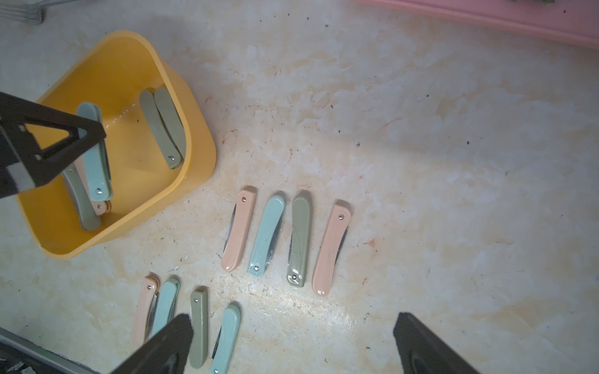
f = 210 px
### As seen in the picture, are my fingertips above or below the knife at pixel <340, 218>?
below

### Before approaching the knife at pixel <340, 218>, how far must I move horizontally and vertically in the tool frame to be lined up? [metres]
0.05m to the right; 0.04m down

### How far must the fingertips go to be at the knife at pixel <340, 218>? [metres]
around 0.15m

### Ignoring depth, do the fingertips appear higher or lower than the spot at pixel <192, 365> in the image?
higher

